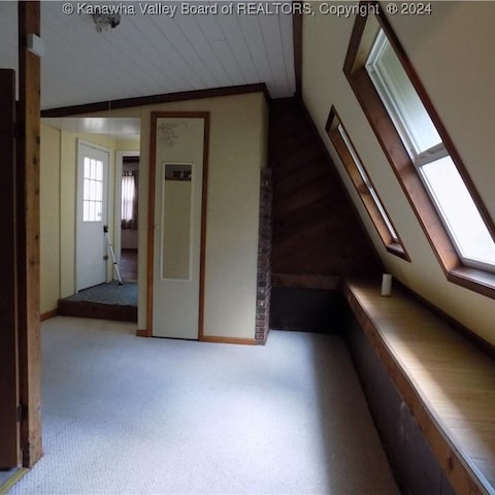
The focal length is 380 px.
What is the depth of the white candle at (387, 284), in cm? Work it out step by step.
Endpoints: (387, 273), (385, 296)
Actual size ≈ 19.5 cm
Size in pixels = √((387 - 385)² + (296 - 273)²) = 23 px
Depth = focal length · actual size / size in pixels = 380 · 19.5 / 23 = 322.2 cm
